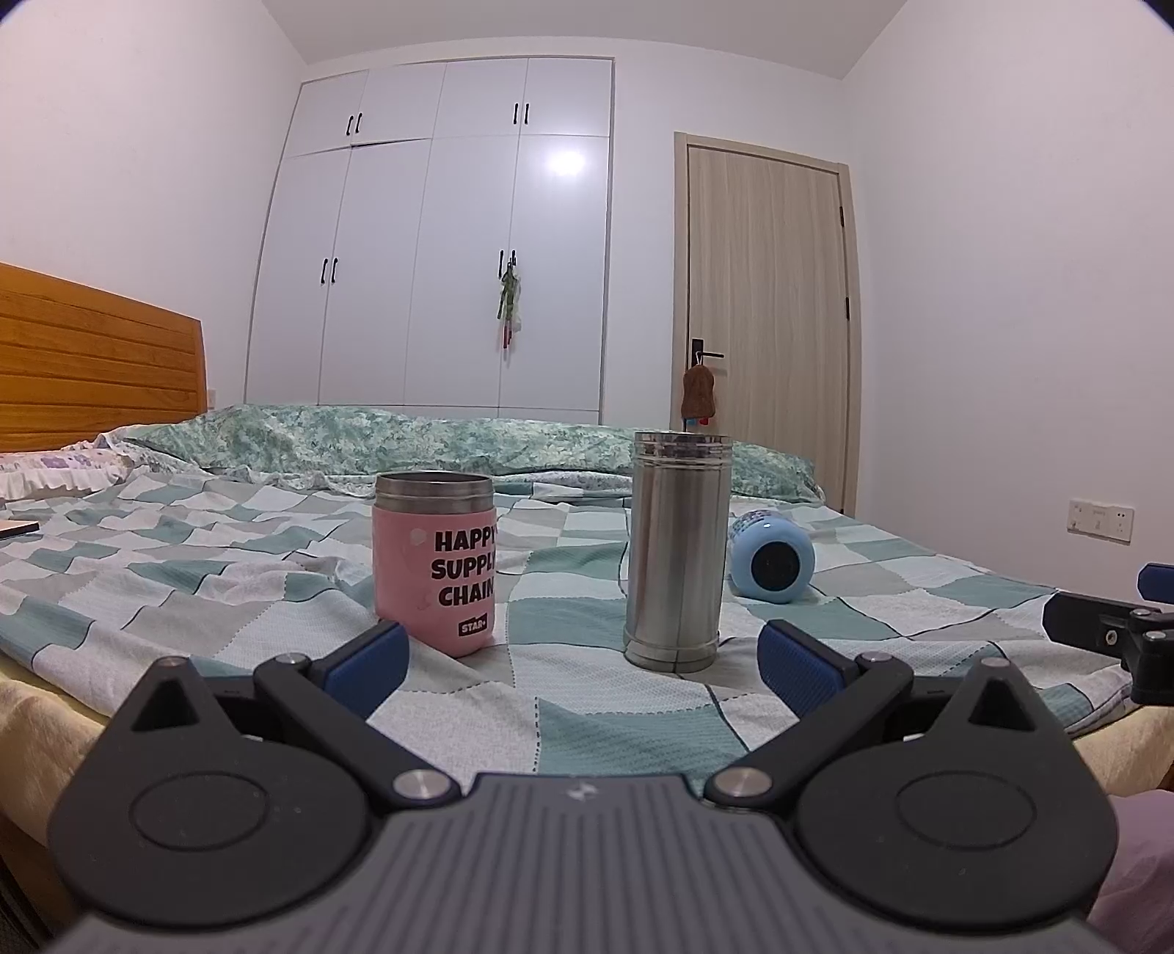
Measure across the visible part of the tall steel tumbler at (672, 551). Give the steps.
Actual size: about 6.0 cm
Edges: (630, 549), (725, 554)
Size in pixels = sqrt((725 - 630)^2 + (554 - 549)^2) = 95 px
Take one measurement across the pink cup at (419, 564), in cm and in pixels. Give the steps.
Actual size: about 7.6 cm
Edges: (373, 564), (494, 564)
Size in pixels = 494 - 373 = 121 px
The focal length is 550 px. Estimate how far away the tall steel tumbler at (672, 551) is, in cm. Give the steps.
Distance = focal length * actual size / size in pixels = 550 * 6.0 / 95 = 34.7 cm
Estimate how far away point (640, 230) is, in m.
2.277
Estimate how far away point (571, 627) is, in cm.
39.5
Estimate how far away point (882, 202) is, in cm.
206.0
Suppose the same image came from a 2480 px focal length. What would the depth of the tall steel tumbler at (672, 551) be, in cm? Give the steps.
Distance = focal length * actual size / size in pixels = 2480 * 6.0 / 95 = 156.6 cm
